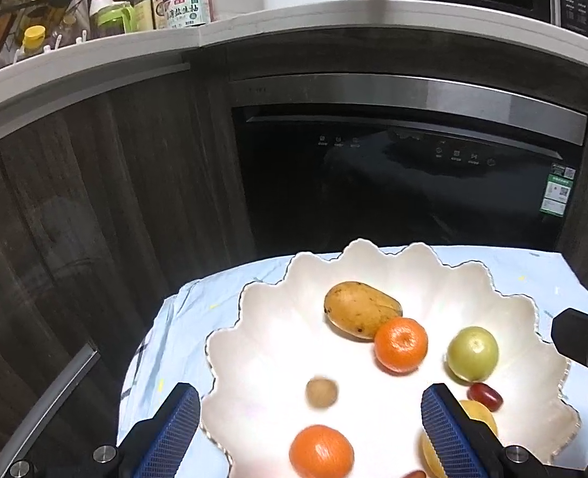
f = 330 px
Question: Is the mango at <360, 308> more in the foreground than the pale blue cloth at <556, 277>? Return a boolean.
Answer: True

Question: By what amount is the spot at <252, 147> deeper than the spot at <464, 473>, in inches?
Answer: How much farther the spot at <252, 147> is than the spot at <464, 473> from the camera: 20.8 inches.

Question: Which has more distance from the camera: the dark dishwasher door at <396, 184> or the scalloped white dish at <259, 309>?
Answer: Between the scalloped white dish at <259, 309> and the dark dishwasher door at <396, 184>, the one lying at greater depth is the dark dishwasher door.

Question: the spot at <40, 293> further than 20 inches from cam
Return a boolean.
Answer: False

Question: How long would a straight line from the dark dishwasher door at <396, 184> to the spot at <367, 198> be, in inches?
Answer: The real-world distance between the dark dishwasher door at <396, 184> and the spot at <367, 198> is approximately 2.3 inches.

Question: In this picture, how far from the camera is the spot at <324, 137>, in inches?
Answer: The camera sees the spot at <324, 137> at a depth of 20.8 inches.

